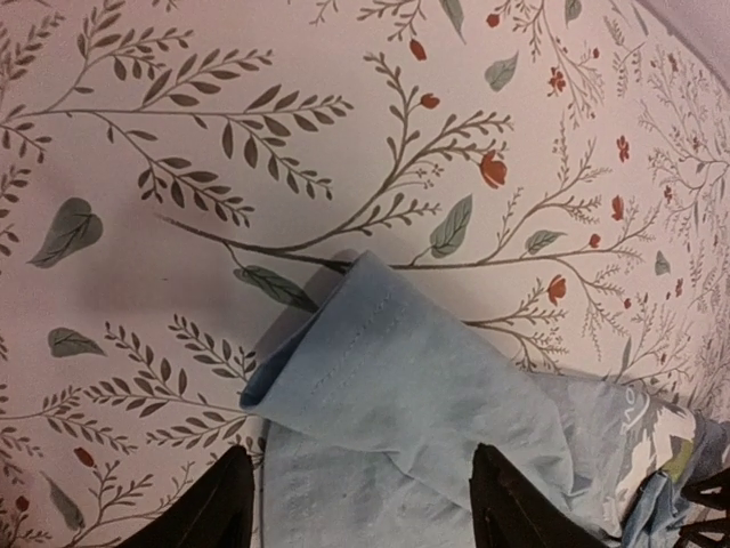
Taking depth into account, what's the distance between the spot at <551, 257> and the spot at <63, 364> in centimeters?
It comes to 22.3 cm.

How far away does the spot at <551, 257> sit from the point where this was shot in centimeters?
That's 18.3 cm.

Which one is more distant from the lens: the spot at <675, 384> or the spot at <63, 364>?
The spot at <675, 384> is further away.

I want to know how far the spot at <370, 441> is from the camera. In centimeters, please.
Maybe 13.6 cm.

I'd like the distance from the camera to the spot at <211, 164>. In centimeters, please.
12.4 cm or so.

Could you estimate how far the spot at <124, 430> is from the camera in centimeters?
It's 12.1 cm away.

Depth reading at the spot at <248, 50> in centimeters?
About 12.3 cm from the camera.

